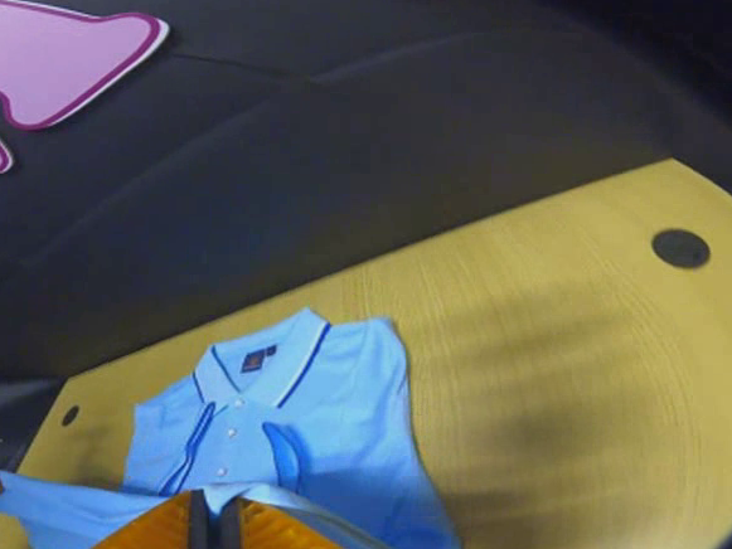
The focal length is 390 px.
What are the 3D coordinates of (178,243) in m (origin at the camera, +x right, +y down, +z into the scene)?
(-0.176, -0.038, 0.335)

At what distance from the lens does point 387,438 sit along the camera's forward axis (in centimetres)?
25.0

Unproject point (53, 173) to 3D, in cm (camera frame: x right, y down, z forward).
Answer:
(-23.0, -11.3, 22.0)

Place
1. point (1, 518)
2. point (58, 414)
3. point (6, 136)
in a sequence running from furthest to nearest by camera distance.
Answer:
1. point (58, 414)
2. point (1, 518)
3. point (6, 136)

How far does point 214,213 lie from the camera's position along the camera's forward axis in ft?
1.046

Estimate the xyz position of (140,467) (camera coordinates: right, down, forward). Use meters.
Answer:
(-0.234, 0.239, 0.310)

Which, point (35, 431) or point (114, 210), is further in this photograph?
point (35, 431)

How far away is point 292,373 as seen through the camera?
13.39 inches

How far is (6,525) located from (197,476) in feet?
1.253

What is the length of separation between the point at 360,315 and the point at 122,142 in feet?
0.903

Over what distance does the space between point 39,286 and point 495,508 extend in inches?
19.05

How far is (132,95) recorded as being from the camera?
19.9cm

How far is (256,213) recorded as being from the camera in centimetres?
33.1

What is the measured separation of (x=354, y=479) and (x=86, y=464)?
39.7 centimetres

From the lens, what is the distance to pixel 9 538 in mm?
208

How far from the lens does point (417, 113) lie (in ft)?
0.926

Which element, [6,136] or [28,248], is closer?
[6,136]

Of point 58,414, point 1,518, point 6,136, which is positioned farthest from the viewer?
point 58,414

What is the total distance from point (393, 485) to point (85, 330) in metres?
0.424

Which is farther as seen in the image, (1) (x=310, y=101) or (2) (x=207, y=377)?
(2) (x=207, y=377)

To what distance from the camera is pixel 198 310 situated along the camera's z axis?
0.416 m

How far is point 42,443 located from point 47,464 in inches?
3.28

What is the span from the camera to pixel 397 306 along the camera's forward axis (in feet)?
1.191
